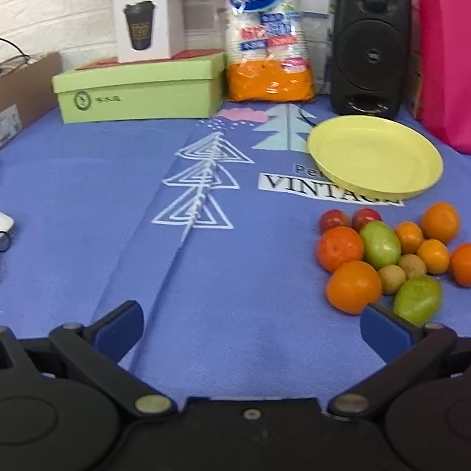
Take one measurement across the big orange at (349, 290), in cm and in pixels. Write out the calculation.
Real span ≈ 4.4 cm
Opposite edges: (330, 303), (376, 272)
Span in pixels = √((376 − 330)² + (303 − 272)²) = 55 px
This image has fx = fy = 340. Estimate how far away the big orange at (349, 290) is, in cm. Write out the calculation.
Distance = focal length × real span / span in pixels = 340 × 4.4 / 55 = 27.2 cm
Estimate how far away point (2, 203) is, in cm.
36.4
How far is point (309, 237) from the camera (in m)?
0.33
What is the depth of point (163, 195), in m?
0.37
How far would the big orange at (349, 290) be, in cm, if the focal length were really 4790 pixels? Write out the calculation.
Distance = focal length × real span / span in pixels = 4790 × 4.4 / 55 = 383.2 cm
